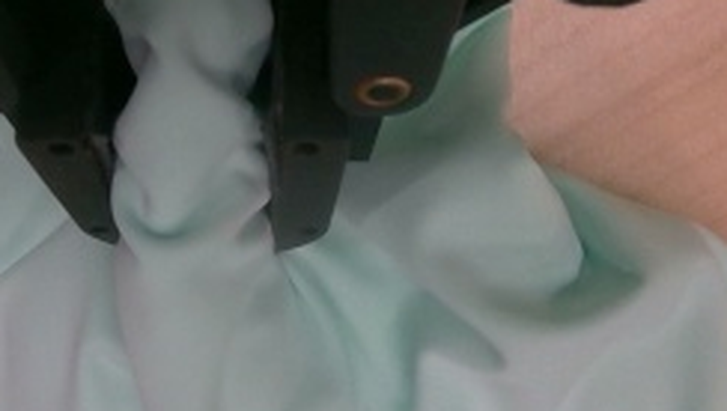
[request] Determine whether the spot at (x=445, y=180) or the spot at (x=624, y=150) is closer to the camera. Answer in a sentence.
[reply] It looks like the spot at (x=445, y=180) is nearer.
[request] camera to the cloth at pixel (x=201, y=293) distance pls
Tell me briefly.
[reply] 9.1 centimetres.
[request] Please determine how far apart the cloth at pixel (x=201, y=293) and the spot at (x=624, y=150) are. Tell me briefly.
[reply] Around 7.6 centimetres.
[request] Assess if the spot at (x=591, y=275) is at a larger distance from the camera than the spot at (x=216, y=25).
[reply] yep
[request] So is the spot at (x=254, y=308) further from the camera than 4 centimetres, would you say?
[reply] yep
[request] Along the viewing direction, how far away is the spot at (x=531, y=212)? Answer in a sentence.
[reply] The camera is 9.8 centimetres from the spot at (x=531, y=212).
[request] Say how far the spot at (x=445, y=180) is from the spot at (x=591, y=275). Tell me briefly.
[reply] Somewhere around 2.7 centimetres.
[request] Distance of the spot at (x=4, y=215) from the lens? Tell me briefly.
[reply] Somewhere near 10.1 centimetres.
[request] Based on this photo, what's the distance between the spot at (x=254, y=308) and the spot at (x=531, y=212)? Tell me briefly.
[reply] ~4.4 centimetres
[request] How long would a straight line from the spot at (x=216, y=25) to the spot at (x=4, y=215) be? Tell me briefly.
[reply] roughly 5.5 centimetres
